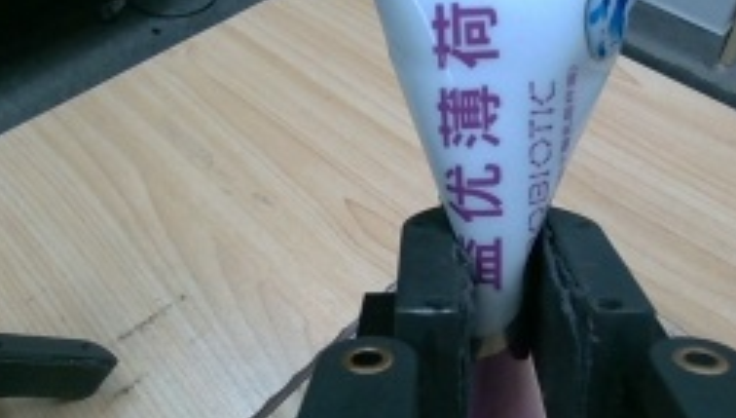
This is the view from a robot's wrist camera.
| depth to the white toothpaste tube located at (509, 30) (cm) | 7.2 |
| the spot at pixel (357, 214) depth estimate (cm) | 29.1 |
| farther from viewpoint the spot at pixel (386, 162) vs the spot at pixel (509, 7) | spot at pixel (386, 162) |
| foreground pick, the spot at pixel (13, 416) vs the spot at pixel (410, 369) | spot at pixel (410, 369) |
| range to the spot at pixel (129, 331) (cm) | 26.1 |
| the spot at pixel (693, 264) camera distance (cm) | 25.8 |
